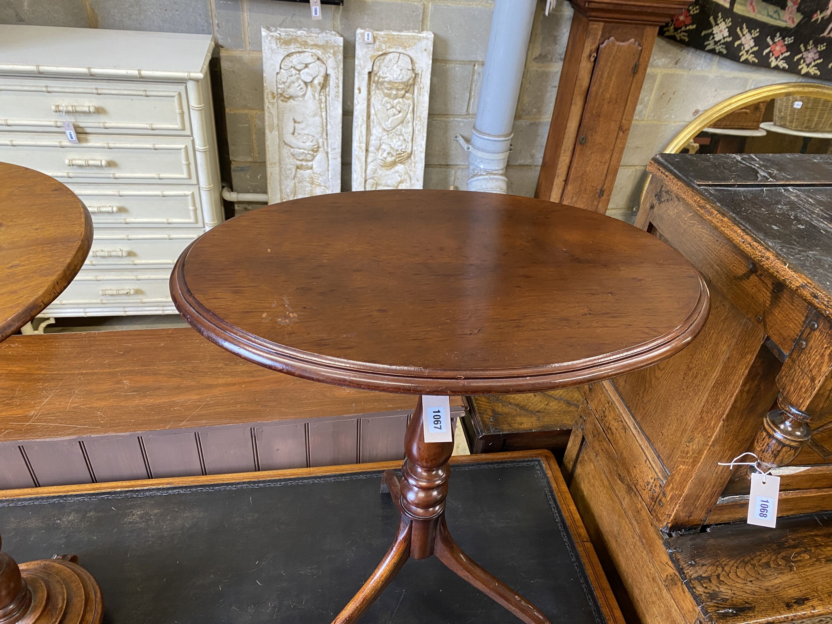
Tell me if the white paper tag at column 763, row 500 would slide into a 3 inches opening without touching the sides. yep
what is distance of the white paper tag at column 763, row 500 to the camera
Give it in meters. 0.838 meters
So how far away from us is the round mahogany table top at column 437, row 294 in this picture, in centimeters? 76.4 centimeters
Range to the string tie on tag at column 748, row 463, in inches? 33.9 inches
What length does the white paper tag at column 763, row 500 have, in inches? 2.3 inches
